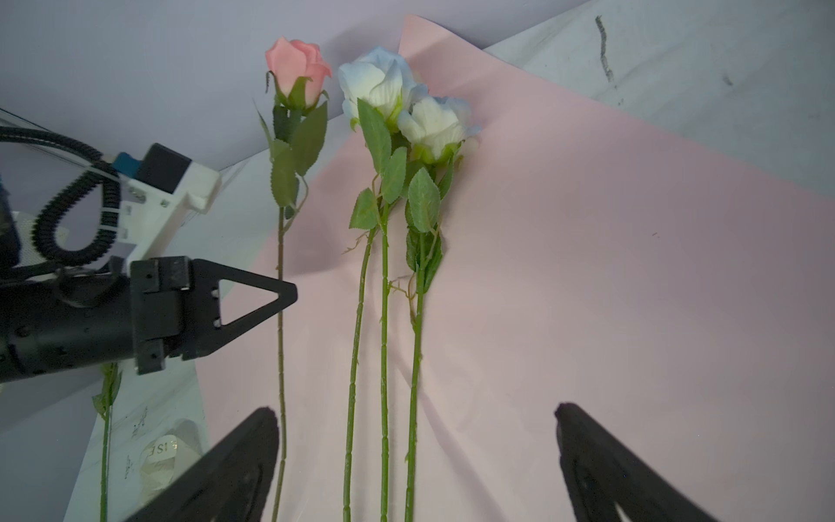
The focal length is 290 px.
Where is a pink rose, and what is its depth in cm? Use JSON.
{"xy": [298, 68], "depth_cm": 26.7}
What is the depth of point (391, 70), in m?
0.246
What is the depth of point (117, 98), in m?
0.448
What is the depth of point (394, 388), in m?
0.258
